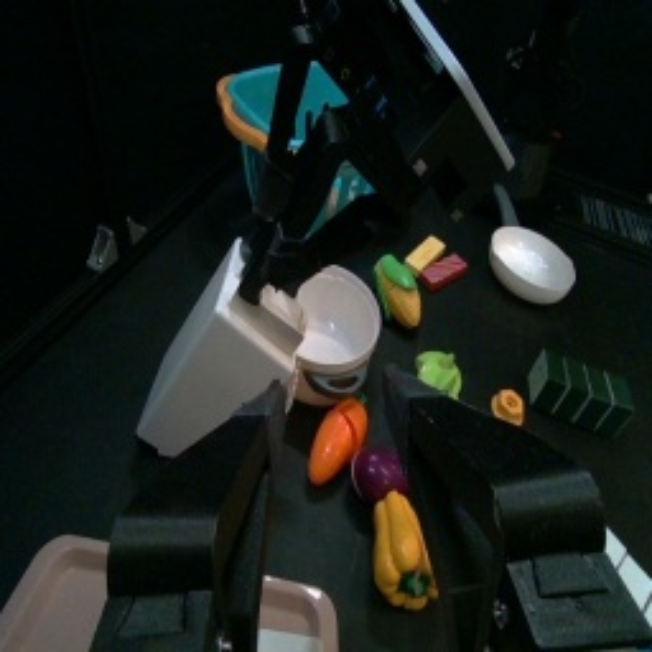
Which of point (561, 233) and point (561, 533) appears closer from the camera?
point (561, 533)

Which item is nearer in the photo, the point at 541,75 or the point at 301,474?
the point at 301,474

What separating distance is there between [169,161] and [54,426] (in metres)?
0.279

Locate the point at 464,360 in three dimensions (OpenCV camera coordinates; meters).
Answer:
(0.148, 0.025, 0.429)

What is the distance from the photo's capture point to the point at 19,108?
326 millimetres

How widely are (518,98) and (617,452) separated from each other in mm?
414

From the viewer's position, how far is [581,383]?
0.384m

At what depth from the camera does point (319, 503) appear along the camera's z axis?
31.6 cm

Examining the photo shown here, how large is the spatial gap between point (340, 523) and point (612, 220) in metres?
0.615

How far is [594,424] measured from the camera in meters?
0.389

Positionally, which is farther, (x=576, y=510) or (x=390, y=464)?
(x=390, y=464)

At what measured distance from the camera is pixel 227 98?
1.575ft

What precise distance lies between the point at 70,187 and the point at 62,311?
91 mm

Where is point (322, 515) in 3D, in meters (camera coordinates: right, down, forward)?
(-0.004, 0.109, 0.310)

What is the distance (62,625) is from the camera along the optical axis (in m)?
0.246

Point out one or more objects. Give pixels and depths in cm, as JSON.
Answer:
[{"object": "green block", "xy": [581, 398], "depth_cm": 38.0}]

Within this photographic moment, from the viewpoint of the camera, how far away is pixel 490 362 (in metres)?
0.431

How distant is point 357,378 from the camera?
13.11 inches
